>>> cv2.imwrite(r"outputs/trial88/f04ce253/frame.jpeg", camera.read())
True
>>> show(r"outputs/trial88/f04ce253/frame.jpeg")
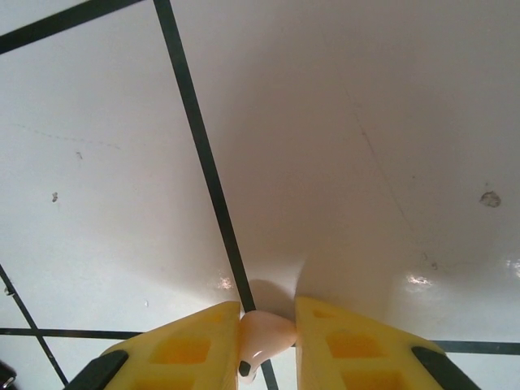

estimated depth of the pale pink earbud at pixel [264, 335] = 8.8cm
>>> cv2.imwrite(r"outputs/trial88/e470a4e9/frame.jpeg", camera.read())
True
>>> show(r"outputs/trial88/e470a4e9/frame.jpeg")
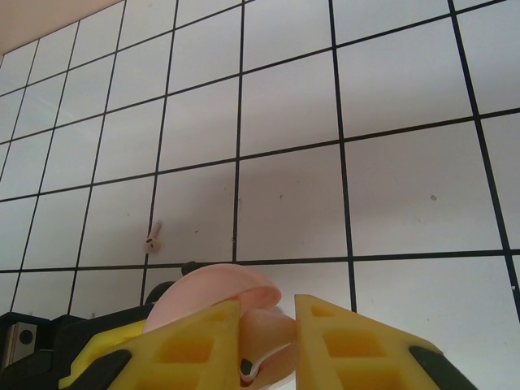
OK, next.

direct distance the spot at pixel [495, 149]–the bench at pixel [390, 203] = 8.0cm
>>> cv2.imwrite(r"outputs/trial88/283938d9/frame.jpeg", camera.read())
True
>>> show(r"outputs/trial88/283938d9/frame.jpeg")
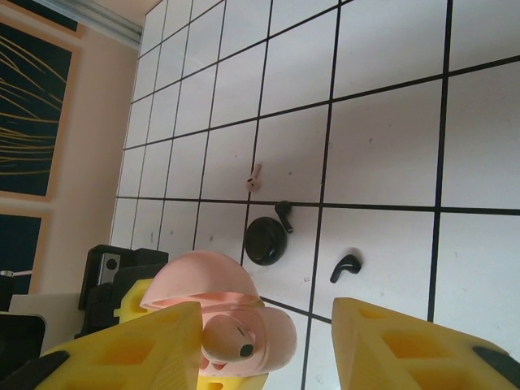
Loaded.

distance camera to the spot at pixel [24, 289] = 61.4cm
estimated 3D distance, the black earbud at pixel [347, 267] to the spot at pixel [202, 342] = 19.3cm
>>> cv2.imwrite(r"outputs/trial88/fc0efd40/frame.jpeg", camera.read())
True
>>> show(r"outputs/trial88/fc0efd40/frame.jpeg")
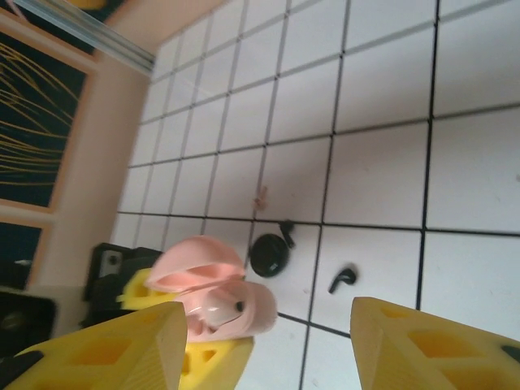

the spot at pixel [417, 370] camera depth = 5.5cm
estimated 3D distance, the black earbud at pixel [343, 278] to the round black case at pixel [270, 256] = 8.4cm
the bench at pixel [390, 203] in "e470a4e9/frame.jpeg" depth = 24.4cm
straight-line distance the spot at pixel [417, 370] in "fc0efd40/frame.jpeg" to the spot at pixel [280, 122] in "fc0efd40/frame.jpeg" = 38.0cm
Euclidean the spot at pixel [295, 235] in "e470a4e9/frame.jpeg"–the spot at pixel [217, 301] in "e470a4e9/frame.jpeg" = 17.2cm
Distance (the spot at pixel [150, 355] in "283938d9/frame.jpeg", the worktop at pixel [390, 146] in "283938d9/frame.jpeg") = 24.5cm
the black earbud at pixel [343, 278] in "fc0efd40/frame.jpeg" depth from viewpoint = 29.8cm
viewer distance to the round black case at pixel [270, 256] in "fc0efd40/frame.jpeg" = 34.9cm
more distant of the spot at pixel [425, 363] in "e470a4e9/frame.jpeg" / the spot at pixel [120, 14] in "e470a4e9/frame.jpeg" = the spot at pixel [120, 14] in "e470a4e9/frame.jpeg"
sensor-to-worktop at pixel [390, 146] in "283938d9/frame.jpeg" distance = 25.9cm
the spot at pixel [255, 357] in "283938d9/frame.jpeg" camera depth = 9.7cm
